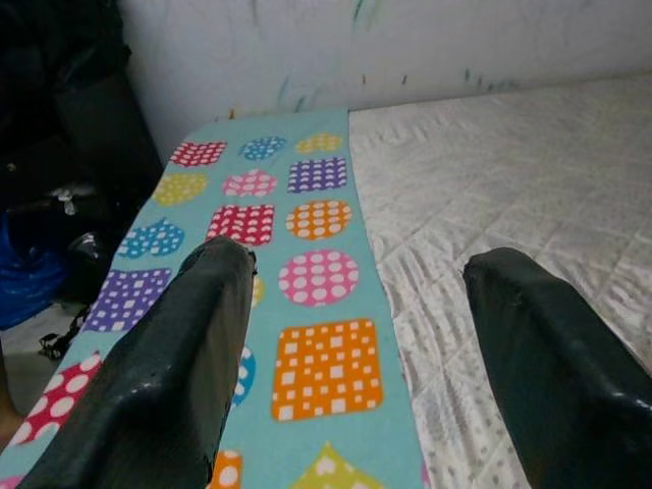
Estimate the distance from the camera to pixel [394, 165]. In cm, please. Tell me briefly. -> Depth: 92.1 cm.
Estimate the distance from the camera to the patterned cloth at [306, 295]. In cm, please. Tell me briefly. -> Depth: 62.6 cm.
Estimate the distance from the camera to pixel [89, 131]. In cm, please. Tell me briefly. -> Depth: 94.9 cm.
